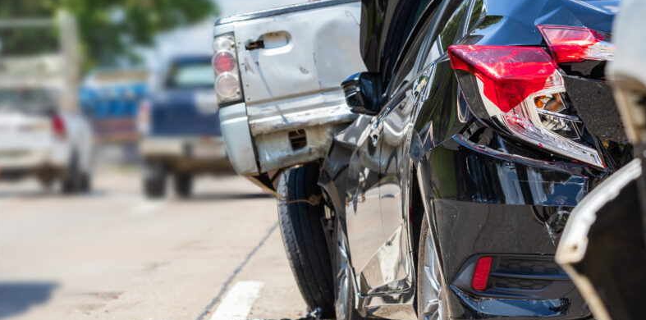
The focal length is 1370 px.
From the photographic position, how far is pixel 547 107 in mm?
3660

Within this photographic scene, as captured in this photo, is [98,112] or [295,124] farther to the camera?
[98,112]

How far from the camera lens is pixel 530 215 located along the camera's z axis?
356 cm

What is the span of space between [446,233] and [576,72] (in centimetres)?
56

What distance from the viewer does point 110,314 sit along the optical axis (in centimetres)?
687

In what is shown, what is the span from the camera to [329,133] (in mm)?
6805

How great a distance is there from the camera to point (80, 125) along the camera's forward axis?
2180 centimetres

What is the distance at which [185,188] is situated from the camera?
62.0ft

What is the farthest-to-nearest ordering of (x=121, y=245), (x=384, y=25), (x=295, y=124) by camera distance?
(x=121, y=245), (x=295, y=124), (x=384, y=25)

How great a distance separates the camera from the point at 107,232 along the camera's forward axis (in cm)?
1308

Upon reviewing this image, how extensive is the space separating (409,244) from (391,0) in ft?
4.48

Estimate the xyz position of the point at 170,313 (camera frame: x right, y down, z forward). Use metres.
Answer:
(-0.76, 0.77, 6.84)

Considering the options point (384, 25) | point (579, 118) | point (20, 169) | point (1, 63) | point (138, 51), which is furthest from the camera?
point (138, 51)

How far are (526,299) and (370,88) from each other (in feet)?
5.62

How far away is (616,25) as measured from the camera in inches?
104

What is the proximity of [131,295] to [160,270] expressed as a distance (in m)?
0.83

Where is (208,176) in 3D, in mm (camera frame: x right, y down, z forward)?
(-1579, 233, 18930)

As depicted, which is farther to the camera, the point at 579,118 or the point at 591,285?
the point at 579,118

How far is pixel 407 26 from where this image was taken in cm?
537

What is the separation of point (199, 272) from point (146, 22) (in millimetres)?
29306

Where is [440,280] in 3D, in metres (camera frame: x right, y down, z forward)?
(0.34, 0.35, 3.95)

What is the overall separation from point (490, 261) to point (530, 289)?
13 centimetres
